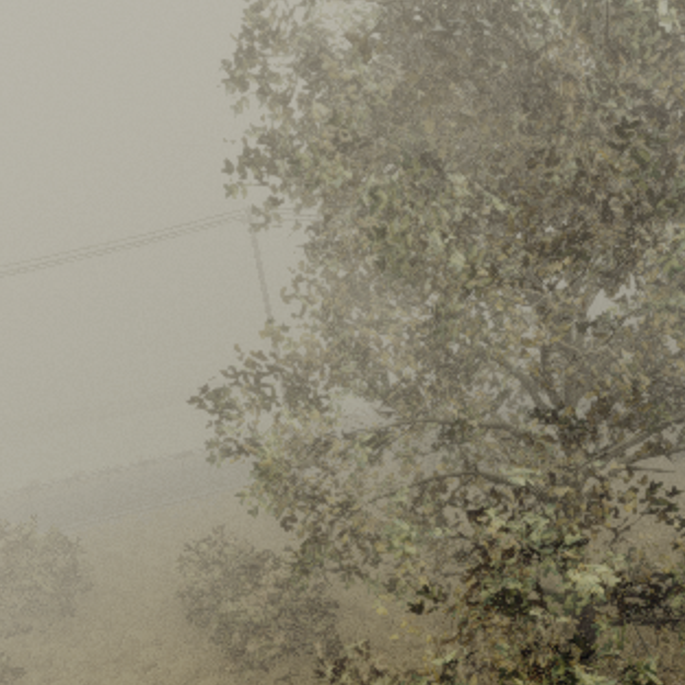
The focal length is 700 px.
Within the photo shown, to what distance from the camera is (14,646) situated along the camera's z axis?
2056 cm

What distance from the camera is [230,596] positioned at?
725 inches

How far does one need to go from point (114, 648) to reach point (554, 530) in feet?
49.1

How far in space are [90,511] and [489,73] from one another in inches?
1238

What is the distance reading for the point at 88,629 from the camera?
21.1m

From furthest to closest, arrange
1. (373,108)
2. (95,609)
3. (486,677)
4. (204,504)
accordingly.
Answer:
(204,504)
(95,609)
(486,677)
(373,108)

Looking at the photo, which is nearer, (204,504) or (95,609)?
(95,609)

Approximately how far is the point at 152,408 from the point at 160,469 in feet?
94.2

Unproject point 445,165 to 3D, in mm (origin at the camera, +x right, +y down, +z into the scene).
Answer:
(1484, -2385, 10127)

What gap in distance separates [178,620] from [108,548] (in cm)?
847

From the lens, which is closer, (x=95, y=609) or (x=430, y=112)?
(x=430, y=112)

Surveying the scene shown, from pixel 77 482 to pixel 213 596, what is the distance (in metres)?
26.9

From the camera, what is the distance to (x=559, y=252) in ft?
24.2

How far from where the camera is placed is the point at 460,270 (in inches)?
305

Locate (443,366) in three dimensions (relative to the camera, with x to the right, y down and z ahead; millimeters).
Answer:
(1775, 464, 12057)

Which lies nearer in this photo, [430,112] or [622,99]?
[622,99]

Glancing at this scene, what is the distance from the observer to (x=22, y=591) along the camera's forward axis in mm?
22214

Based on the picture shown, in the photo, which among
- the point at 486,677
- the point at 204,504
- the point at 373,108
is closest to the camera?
the point at 373,108

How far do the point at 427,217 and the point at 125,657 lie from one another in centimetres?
1573
